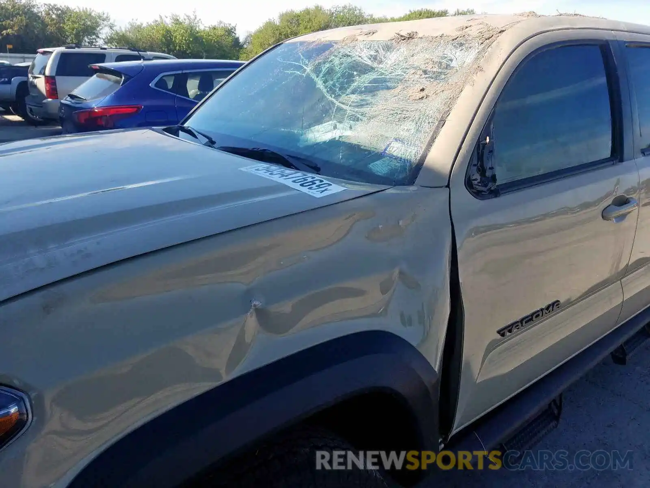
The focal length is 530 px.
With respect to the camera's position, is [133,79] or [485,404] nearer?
[485,404]

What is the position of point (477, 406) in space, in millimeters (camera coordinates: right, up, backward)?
(537, -573, -1883)

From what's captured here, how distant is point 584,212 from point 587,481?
1.28m

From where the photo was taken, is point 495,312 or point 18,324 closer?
point 18,324

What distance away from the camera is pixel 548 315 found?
2.08 meters

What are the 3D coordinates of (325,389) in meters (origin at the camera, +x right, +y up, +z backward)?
(0.00, -0.36, -1.32)

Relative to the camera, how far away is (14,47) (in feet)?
124

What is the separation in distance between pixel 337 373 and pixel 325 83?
57.0 inches

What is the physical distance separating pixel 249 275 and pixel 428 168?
2.54 ft

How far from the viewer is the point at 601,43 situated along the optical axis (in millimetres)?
2359

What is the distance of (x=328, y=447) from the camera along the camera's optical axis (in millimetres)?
1421

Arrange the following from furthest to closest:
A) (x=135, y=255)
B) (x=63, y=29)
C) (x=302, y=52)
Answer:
(x=63, y=29), (x=302, y=52), (x=135, y=255)

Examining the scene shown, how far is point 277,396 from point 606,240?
66.5 inches

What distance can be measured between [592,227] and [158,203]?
168 cm

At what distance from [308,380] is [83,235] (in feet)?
2.07

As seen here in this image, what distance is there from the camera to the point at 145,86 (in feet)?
22.0

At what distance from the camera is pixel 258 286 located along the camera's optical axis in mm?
1266

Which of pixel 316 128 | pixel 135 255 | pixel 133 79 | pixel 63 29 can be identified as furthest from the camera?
pixel 63 29

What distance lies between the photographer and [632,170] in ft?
7.92

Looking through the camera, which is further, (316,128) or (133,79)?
(133,79)

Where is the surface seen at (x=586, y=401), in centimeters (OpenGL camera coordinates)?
(148, -89, -303)

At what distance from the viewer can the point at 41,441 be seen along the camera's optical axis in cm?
98

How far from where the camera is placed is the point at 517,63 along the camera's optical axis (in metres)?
1.94
